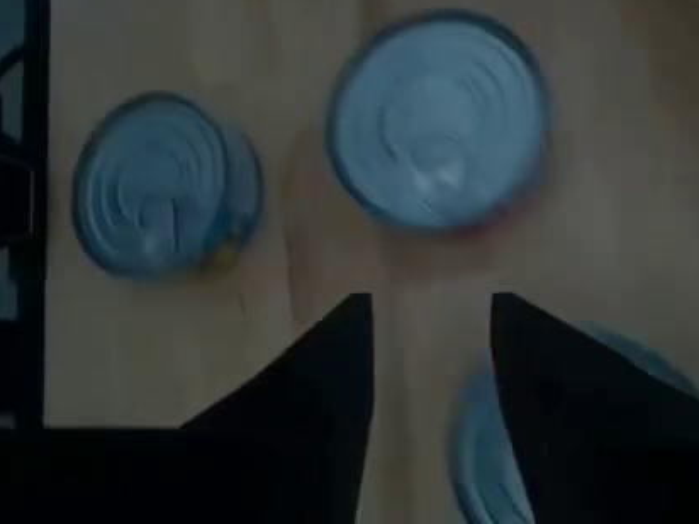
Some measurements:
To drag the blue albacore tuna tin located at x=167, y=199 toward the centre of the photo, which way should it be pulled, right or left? right
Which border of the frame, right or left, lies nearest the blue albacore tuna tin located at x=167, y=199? left
